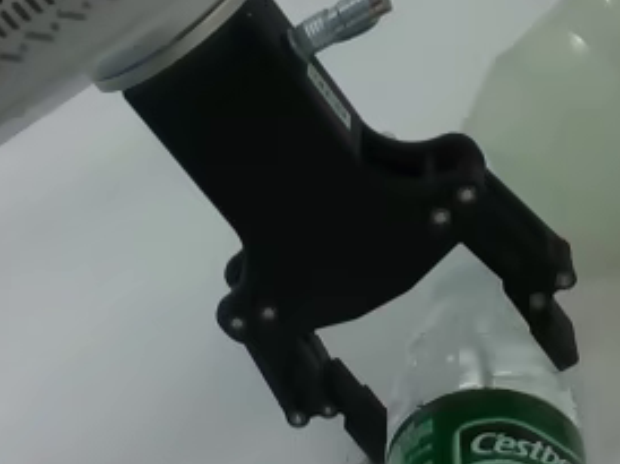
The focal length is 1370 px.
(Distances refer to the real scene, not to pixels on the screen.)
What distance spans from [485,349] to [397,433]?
35 mm

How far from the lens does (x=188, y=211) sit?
68.8cm

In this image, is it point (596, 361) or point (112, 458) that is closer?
point (596, 361)

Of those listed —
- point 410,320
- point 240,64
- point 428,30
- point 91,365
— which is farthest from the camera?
point 428,30

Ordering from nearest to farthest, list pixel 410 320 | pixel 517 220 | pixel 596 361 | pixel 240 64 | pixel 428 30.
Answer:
pixel 240 64 < pixel 517 220 < pixel 596 361 < pixel 410 320 < pixel 428 30

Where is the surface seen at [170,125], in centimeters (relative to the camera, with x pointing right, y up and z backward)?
(-3.5, 2.7, -34.7)

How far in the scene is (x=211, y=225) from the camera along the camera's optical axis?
66.8cm

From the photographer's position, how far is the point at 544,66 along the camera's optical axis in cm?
53.7

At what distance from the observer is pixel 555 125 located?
1.718 feet

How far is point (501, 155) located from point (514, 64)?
0.197ft

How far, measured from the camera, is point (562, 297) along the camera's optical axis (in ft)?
1.642

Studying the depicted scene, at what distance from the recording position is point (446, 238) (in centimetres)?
37.5

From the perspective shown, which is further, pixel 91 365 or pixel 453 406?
pixel 91 365

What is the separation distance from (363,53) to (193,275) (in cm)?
17.8

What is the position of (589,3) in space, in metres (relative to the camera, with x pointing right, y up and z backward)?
(0.114, 0.093, -0.553)

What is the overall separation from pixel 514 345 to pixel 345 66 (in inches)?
14.47

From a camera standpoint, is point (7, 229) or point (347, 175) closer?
point (347, 175)

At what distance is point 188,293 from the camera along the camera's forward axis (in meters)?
0.626

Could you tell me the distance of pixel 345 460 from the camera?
484 millimetres

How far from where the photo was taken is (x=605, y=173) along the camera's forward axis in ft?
1.704

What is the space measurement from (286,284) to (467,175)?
0.192 ft

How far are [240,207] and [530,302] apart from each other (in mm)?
96

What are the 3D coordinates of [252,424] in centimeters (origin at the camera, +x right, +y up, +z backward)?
(-2.2, -7.4, -52.8)
